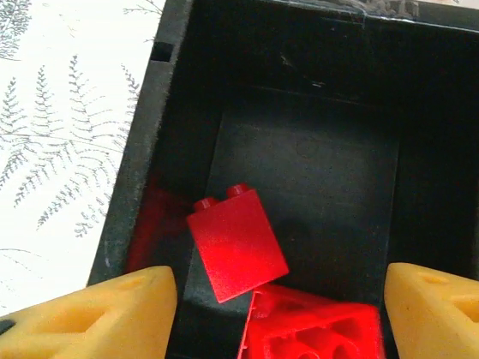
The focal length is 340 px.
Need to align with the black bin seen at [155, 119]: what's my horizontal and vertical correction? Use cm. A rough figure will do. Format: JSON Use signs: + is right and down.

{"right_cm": -4, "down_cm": -4}

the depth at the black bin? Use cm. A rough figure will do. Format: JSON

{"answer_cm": 10}

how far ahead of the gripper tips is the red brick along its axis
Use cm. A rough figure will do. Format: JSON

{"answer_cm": 4}

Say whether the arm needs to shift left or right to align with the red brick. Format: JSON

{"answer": "left"}

